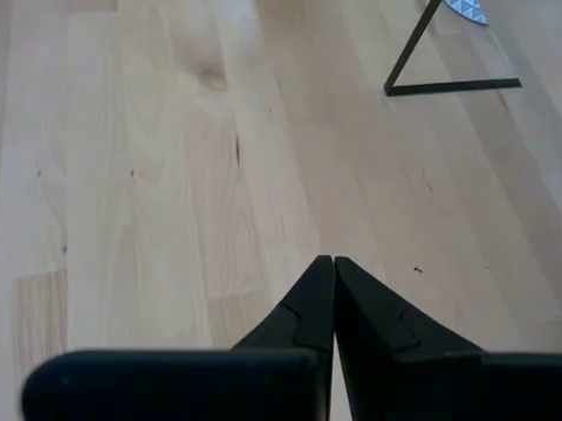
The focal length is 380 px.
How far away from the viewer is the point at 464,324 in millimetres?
294

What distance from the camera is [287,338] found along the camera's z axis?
0.062 metres

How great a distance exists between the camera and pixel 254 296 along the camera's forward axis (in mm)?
287

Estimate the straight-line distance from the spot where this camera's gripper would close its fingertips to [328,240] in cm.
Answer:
20.4

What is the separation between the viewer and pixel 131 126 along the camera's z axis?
0.334 meters

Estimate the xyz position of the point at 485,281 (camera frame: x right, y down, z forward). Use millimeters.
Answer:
(172, 59, 310)

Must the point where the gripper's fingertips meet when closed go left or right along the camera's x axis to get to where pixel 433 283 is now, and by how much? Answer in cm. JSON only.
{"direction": "right", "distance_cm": 10.9}

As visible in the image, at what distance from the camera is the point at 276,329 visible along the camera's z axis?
2.57 inches

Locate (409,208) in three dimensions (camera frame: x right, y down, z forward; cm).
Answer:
(11.3, -0.2, 33.0)

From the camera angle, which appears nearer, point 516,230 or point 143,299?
point 143,299

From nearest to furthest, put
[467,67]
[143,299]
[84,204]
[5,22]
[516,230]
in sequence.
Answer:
[143,299] → [84,204] → [516,230] → [5,22] → [467,67]

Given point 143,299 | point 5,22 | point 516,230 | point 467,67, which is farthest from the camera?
point 467,67

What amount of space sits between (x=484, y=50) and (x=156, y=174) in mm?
384

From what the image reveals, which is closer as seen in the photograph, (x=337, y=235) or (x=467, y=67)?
(x=337, y=235)

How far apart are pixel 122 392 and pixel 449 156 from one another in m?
0.374

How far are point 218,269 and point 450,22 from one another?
1.275 feet

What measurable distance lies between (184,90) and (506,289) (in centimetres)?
33.3

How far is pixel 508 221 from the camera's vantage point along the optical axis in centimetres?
33.6

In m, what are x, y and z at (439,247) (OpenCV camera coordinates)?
(0.136, 0.031, 0.319)

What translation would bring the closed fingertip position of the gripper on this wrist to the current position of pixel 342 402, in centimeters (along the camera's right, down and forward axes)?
(2.7, 11.6, 15.5)

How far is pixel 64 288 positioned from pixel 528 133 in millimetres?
444

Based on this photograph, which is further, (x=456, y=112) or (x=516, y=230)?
(x=456, y=112)

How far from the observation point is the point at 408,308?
7.3 centimetres

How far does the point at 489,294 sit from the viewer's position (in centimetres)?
30.6

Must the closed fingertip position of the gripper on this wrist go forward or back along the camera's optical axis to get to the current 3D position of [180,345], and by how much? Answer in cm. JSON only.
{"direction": "forward", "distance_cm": 16.0}

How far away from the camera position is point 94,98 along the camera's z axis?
34.2 centimetres

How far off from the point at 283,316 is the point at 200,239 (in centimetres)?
23.9
